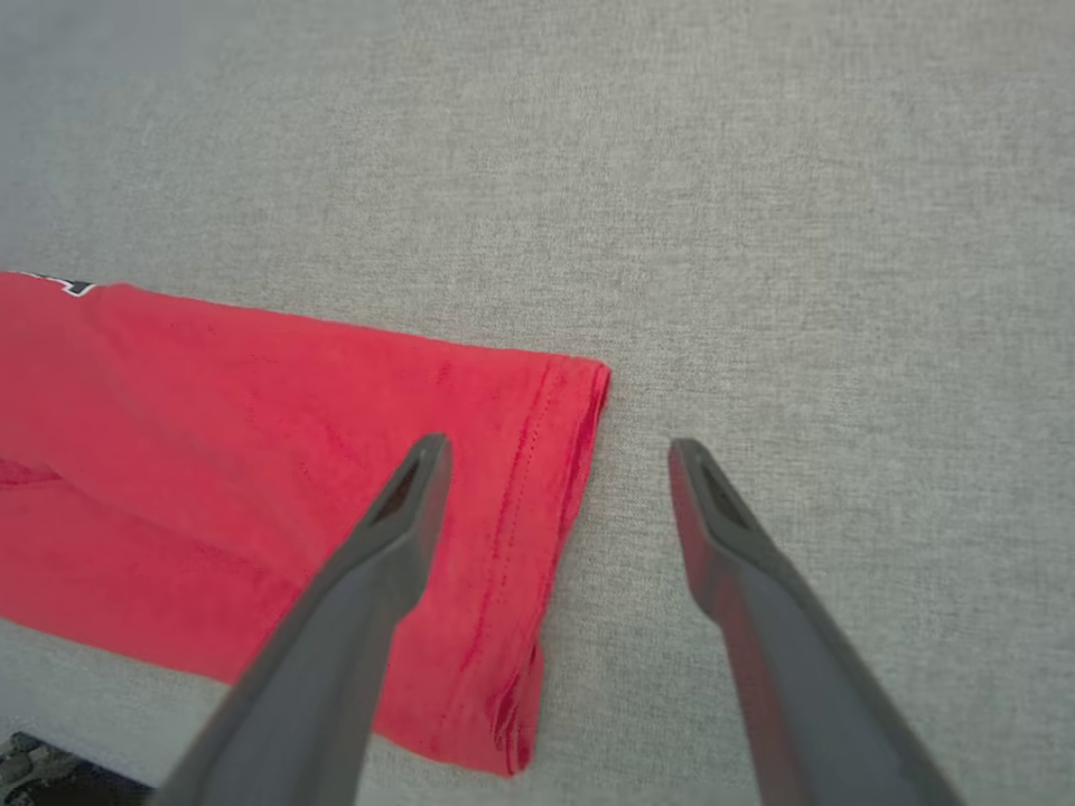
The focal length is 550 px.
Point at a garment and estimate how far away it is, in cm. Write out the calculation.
Pixel: (178, 434)
Edges: (165, 665), (239, 309)
Apparent size = √((239 − 165)² + (665 − 309)²) = 364 px
Real size ≈ 13.6 cm
Depth = focal length × real size ÷ apparent size = 550 × 13.6 ÷ 364 = 20.5 cm
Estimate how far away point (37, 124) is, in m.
0.305
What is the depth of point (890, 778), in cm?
5.2
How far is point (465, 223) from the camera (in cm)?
20.9
